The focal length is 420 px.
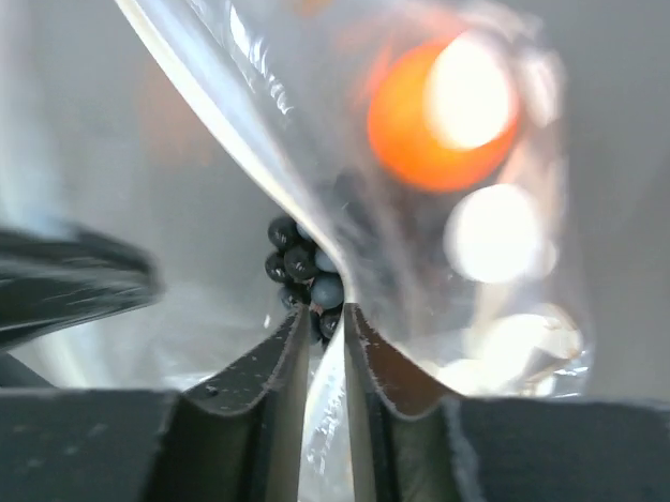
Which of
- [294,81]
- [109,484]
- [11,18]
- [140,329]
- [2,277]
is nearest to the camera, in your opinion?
[109,484]

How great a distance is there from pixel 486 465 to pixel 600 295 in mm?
243

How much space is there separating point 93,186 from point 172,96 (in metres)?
0.088

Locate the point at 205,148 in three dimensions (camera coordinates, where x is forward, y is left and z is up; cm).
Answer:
(29.1, 9.0, 7.1)

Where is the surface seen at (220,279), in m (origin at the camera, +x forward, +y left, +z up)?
(0.279, 0.076, -0.019)

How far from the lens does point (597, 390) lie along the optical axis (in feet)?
0.745

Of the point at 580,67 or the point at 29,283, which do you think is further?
the point at 580,67

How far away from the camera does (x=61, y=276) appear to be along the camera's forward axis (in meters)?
0.104

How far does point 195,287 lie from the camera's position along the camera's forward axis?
0.283 m

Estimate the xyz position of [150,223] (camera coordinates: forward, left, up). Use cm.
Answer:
(29.4, 12.9, 2.0)

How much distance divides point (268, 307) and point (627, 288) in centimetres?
20.9

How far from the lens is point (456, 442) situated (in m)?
0.032

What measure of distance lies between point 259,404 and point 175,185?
257mm

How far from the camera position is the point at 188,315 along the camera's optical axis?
283mm

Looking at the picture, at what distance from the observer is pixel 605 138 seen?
0.783ft

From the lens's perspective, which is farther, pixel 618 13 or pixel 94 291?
pixel 618 13

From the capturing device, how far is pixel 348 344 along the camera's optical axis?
105 millimetres

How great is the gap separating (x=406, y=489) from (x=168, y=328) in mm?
268

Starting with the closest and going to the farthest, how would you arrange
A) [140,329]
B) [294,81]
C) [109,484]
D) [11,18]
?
[109,484]
[294,81]
[140,329]
[11,18]

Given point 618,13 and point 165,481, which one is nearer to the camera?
point 165,481

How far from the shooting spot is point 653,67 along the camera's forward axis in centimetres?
23.7

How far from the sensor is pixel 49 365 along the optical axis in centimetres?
30.2

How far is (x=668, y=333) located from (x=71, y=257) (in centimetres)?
27.6
